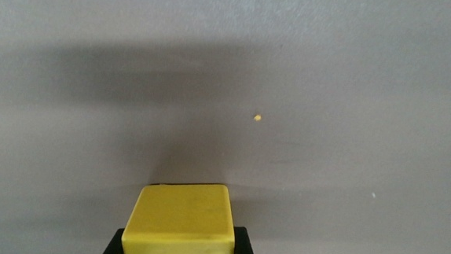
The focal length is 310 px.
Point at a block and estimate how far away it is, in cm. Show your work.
Pixel: (177, 244)
Endpoints: (122, 251), (234, 251)
Apparent span = 234 - 122 = 112 px
Physical span ≈ 4.8 cm
Distance from the camera = focal length · physical span / apparent span = 310 · 4.8 / 112 = 13.3 cm
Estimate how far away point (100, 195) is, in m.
0.177
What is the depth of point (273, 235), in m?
0.181
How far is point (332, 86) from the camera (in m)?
0.153
